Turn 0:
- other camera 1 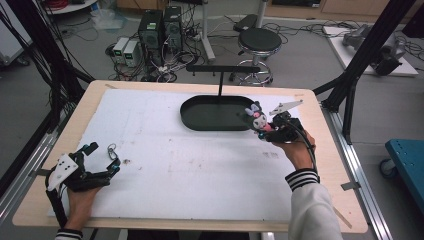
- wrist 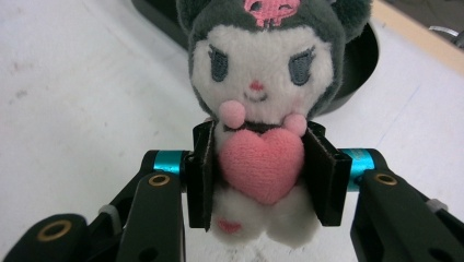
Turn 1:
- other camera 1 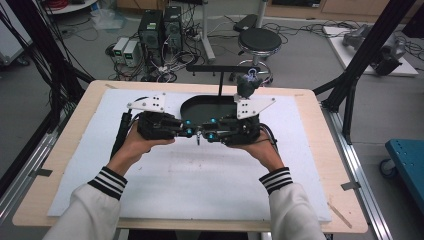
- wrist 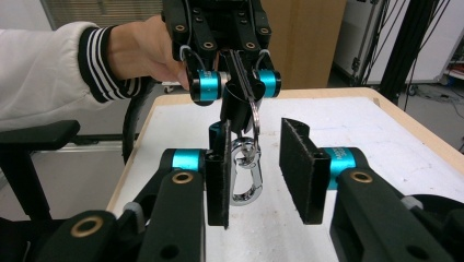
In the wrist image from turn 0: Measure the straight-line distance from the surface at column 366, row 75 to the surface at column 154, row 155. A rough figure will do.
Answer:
Looks like 216 millimeters.
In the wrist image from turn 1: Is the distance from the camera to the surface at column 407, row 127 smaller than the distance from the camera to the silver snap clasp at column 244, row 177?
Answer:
No
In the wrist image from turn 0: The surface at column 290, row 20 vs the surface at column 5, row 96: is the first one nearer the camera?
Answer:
Yes
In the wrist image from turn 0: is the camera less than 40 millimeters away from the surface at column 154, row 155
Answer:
No
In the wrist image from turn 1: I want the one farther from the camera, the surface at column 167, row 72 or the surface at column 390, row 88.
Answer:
That would be the surface at column 390, row 88.
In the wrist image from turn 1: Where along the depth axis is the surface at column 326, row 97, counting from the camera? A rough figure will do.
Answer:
The camera is 578 millimeters from the surface at column 326, row 97.
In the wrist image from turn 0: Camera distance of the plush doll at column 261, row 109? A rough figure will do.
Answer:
The plush doll at column 261, row 109 sits about 85 millimeters away.
